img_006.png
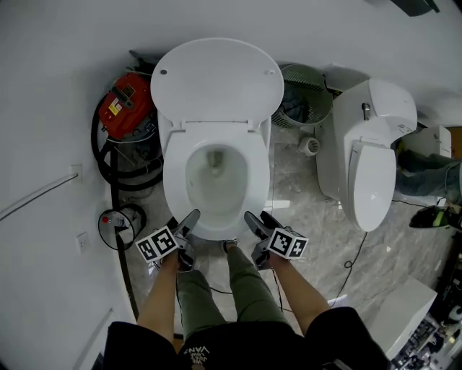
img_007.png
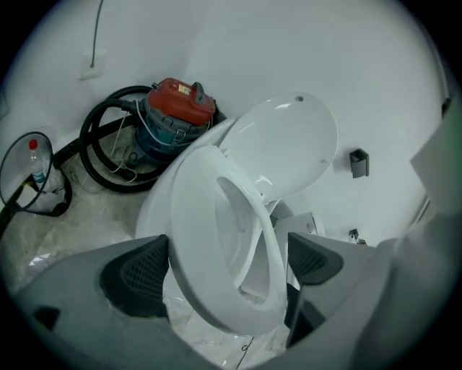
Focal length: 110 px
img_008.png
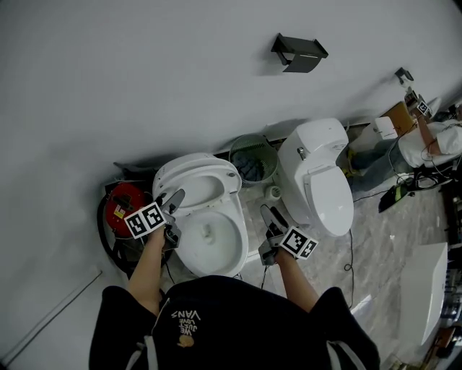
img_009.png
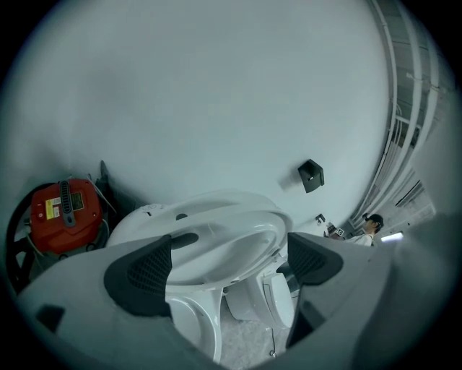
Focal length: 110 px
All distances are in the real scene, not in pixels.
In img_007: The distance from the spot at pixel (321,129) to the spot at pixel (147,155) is 77.8 centimeters.
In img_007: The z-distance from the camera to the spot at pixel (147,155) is 48.1 centimeters.
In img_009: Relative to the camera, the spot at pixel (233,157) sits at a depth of 46.5 centimeters.
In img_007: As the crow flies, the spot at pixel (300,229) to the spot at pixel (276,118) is 74.8 centimeters.
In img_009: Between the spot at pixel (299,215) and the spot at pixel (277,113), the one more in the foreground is the spot at pixel (277,113).
